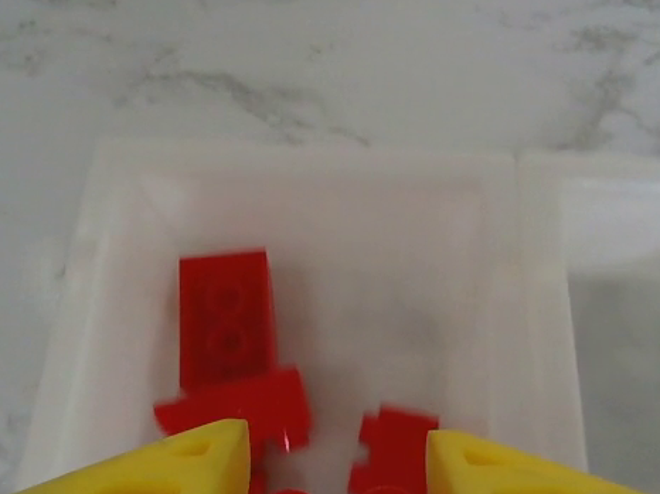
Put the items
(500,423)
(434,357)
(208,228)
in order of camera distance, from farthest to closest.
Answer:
(434,357), (208,228), (500,423)

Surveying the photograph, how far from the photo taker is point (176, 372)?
0.677 feet

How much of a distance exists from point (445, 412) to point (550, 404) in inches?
3.12

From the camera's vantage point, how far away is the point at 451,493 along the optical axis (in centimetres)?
7.5

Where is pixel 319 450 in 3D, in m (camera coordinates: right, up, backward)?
(-0.004, -0.073, -0.201)

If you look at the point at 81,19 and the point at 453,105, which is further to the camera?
the point at 81,19

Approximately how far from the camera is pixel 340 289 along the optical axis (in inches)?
8.61

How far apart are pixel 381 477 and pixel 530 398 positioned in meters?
0.057

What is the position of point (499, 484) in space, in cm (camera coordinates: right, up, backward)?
(2.1, -3.0, -7.0)

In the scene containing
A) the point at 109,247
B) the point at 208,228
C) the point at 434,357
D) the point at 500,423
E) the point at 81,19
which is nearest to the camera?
the point at 500,423

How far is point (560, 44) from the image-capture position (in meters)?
0.264

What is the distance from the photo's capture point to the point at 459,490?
71mm

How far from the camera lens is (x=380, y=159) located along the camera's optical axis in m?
0.159

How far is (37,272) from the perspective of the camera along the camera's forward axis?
231 mm

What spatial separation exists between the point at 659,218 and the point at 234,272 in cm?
13.7

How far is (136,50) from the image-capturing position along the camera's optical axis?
0.270m

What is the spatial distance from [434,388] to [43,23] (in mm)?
256

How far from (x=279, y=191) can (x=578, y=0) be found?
0.206 m

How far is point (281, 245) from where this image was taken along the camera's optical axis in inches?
7.82

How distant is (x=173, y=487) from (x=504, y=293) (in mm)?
98

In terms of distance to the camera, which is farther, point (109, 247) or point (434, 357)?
point (434, 357)

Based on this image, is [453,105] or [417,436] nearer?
[417,436]

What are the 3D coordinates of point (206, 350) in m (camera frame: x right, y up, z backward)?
(-0.042, -0.035, -0.190)
